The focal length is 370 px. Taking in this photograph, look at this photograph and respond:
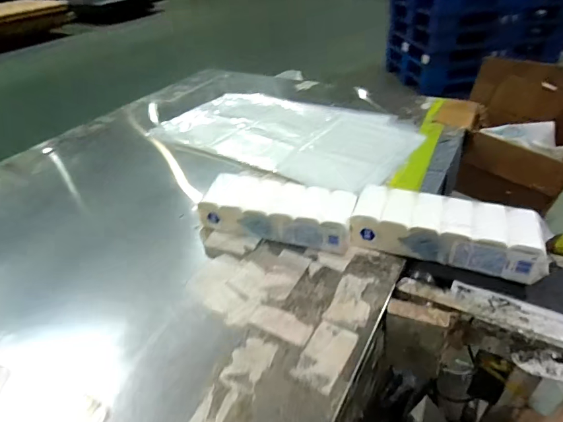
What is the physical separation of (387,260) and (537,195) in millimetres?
854

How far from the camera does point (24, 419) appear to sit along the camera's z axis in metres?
0.614

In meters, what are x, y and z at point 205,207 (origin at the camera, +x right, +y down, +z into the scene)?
(-0.190, -0.009, 0.926)

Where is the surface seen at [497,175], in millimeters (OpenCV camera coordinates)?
(828, -138, 1417)

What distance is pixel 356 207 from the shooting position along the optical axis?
87.5 centimetres

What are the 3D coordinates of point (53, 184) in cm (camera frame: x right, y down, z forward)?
(-78.1, -8.9, 127.1)

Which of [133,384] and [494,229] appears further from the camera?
[494,229]

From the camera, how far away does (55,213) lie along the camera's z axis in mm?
1175

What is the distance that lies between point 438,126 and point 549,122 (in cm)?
38.2

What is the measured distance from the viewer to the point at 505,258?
73.0 centimetres

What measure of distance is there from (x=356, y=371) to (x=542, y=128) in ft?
3.973

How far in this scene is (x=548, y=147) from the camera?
132.5cm

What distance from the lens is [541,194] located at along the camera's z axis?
1325mm

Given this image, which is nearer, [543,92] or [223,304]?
[223,304]

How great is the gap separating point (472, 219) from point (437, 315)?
0.756 feet

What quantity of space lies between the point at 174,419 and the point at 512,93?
5.074 feet

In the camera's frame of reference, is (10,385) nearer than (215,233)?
Yes

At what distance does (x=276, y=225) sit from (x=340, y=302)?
23.1cm

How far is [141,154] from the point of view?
151.5cm

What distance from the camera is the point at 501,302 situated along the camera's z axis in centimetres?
72.3

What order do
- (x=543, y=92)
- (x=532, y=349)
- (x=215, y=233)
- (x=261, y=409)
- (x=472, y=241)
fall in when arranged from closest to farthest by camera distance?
1. (x=261, y=409)
2. (x=532, y=349)
3. (x=472, y=241)
4. (x=215, y=233)
5. (x=543, y=92)

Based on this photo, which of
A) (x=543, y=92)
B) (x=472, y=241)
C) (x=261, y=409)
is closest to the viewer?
(x=261, y=409)

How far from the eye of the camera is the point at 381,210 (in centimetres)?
85.7
